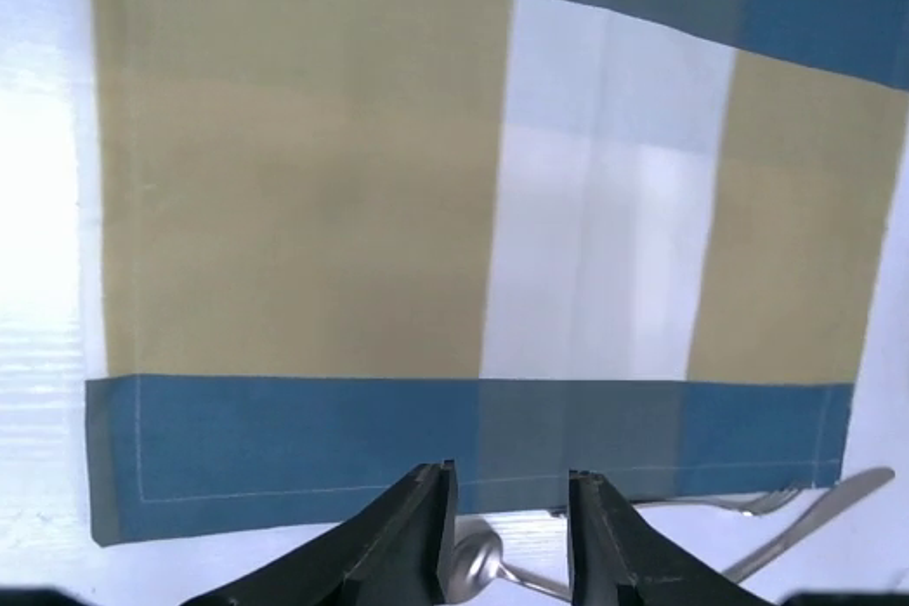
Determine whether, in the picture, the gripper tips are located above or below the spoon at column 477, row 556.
Above.
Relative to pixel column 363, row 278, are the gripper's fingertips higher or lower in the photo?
Lower.
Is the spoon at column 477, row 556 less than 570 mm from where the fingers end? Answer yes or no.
Yes.
